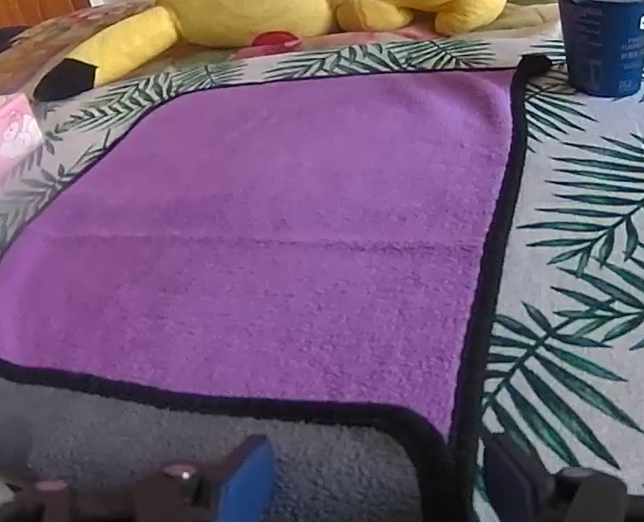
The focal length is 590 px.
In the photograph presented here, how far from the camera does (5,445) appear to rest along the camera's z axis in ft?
0.65

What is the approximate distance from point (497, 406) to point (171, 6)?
544 millimetres

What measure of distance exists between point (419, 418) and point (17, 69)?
816 mm

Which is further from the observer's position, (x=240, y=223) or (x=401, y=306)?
(x=240, y=223)

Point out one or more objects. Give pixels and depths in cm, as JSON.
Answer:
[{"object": "dark blue cup", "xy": [606, 33], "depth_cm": 29.6}]

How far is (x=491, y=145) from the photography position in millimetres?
292

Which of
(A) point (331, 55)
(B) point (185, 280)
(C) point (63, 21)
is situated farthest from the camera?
(C) point (63, 21)

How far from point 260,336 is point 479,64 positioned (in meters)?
0.27

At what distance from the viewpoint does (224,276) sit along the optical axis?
259 mm

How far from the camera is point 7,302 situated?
285 mm

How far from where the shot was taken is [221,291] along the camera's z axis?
0.25 m

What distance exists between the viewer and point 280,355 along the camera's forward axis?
0.704 feet

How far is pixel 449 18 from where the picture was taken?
524 mm

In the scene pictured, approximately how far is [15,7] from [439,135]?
67.09 inches

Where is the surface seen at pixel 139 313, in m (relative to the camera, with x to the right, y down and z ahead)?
(-0.081, 0.022, 0.254)

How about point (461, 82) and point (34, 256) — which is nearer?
point (34, 256)

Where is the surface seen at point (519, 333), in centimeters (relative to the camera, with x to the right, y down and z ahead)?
(7.0, 2.5, 20.1)

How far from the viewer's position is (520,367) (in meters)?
0.19
